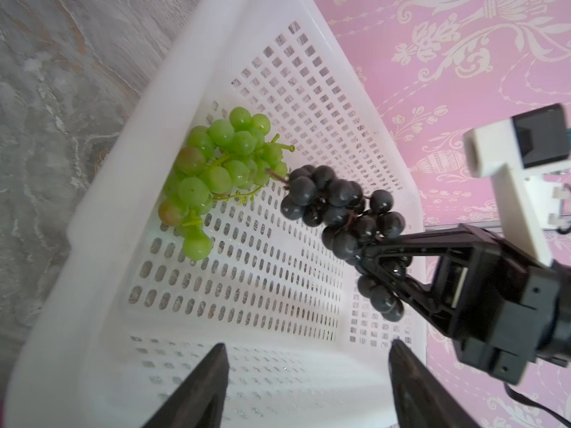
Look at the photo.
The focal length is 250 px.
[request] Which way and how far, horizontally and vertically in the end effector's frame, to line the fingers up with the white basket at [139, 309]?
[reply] left 11.5 cm, then down 4.0 cm
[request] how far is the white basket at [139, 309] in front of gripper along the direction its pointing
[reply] approx. 5.7 cm
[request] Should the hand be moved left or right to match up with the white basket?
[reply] left
